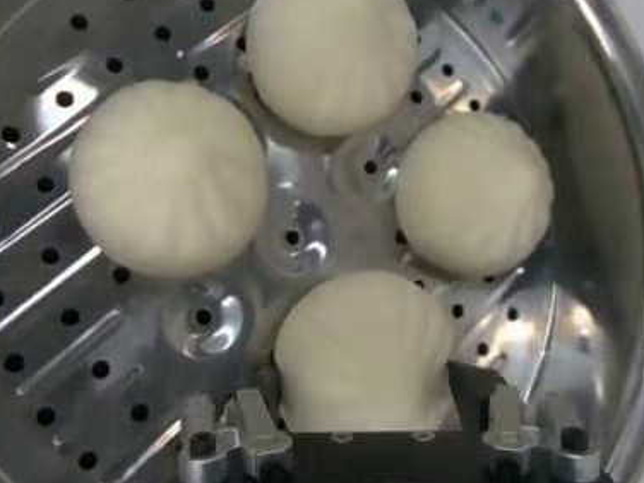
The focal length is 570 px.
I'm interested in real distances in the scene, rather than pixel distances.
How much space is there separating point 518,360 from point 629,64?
0.143 meters

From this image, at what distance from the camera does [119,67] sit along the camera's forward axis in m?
0.245

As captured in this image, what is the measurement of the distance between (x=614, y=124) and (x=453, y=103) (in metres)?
0.075

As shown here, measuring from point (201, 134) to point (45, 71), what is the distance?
82 mm

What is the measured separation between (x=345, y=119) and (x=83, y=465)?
0.565 feet

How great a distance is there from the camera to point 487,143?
0.776 ft

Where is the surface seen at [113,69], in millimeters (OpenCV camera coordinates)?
(-89, -73, 244)

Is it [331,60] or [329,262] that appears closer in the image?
[331,60]

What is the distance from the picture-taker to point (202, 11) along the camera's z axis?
0.836ft

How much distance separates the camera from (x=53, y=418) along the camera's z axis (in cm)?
21.8

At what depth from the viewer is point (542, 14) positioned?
0.247 meters

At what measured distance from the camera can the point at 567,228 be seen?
0.264 m

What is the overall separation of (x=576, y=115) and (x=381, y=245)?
0.107m

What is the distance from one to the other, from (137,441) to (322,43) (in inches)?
6.76

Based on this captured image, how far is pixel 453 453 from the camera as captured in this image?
153 millimetres

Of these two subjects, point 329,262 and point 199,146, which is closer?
point 199,146

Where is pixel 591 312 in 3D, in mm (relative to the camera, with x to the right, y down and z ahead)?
(122, 32, 249)

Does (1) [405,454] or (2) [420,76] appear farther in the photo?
(2) [420,76]

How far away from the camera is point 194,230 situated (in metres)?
0.205

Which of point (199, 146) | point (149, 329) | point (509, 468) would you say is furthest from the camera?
point (149, 329)

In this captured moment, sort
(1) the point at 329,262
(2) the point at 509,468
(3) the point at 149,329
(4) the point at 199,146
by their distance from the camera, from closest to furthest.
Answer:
(2) the point at 509,468, (4) the point at 199,146, (3) the point at 149,329, (1) the point at 329,262

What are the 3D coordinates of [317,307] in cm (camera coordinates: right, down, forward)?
(-0.2, 2.9, 24.6)

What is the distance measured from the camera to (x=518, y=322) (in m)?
0.273
